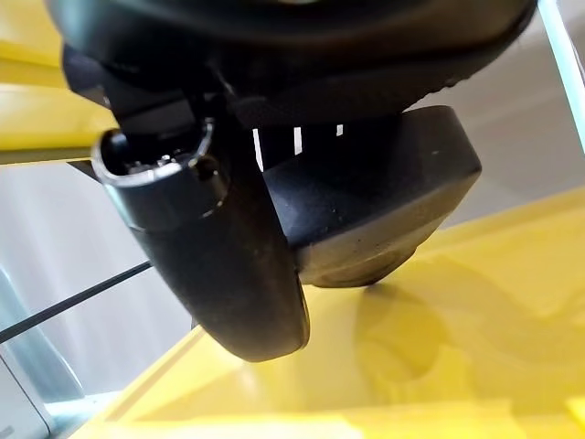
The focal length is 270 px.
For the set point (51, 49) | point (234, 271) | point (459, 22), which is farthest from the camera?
point (51, 49)

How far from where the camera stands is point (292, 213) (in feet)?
0.279

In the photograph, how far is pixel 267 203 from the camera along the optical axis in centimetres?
6.9

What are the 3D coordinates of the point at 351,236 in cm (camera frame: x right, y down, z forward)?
(1.8, 0.3, 8.0)

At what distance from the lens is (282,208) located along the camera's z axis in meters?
0.087

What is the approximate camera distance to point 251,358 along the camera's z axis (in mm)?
92

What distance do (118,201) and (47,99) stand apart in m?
0.286

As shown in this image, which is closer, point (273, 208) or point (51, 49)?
point (273, 208)

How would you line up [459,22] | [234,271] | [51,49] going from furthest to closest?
[51,49] → [234,271] → [459,22]

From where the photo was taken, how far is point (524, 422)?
11.5cm

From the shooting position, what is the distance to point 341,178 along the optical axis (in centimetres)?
8.7

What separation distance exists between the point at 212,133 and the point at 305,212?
0.123 feet

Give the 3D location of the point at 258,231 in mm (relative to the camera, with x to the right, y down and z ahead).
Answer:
(-8, 1, 67)

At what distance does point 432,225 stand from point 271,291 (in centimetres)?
5.8

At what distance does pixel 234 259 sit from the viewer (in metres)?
0.067

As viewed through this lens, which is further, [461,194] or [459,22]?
[461,194]

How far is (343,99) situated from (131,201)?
4.9 cm

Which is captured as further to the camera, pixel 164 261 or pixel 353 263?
pixel 353 263

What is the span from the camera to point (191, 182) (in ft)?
0.185

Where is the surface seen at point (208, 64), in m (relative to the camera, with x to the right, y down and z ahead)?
(-0.015, -0.029, 0.050)

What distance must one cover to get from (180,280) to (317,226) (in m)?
0.040

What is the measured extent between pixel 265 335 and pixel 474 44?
86mm

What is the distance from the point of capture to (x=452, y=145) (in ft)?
0.284
